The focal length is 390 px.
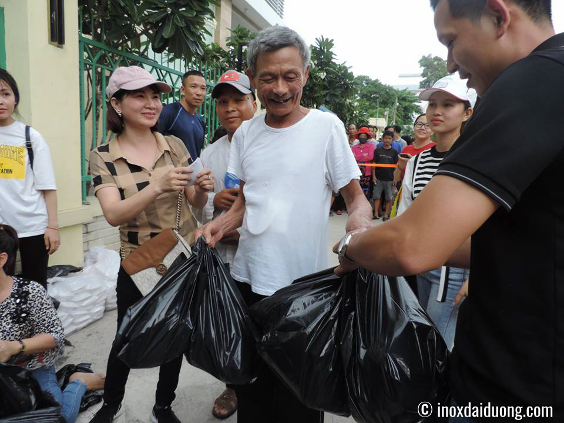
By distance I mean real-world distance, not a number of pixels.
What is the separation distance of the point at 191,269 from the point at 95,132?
9.99 feet

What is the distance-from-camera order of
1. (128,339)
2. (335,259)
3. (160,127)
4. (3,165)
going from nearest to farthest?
(128,339)
(3,165)
(160,127)
(335,259)

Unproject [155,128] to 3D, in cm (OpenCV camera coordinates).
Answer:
(-73, -48, 225)

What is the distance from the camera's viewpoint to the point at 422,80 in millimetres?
55750

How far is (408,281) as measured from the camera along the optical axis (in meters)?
2.52

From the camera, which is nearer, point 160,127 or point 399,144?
point 160,127

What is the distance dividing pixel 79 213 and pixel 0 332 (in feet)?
6.17

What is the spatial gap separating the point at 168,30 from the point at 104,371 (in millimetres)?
3407

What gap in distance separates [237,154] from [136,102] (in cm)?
62

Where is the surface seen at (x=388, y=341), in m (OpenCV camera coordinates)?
(0.30, 0.37, 1.11)

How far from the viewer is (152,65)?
456cm

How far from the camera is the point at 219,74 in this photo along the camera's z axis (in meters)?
7.02

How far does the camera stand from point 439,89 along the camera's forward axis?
2328 millimetres

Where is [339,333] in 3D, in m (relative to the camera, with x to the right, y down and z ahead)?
(0.19, 0.40, 1.26)

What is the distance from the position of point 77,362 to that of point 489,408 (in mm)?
2736

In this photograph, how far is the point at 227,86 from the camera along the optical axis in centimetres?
233

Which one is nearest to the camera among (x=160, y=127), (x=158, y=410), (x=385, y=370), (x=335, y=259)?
(x=385, y=370)

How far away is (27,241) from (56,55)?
165 cm

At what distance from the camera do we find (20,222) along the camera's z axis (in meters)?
2.63

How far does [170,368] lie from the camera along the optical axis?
2.08 metres

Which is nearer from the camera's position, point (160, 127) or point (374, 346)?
point (374, 346)

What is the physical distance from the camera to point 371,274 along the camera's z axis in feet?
4.12

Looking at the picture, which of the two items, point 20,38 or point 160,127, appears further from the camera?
point 160,127
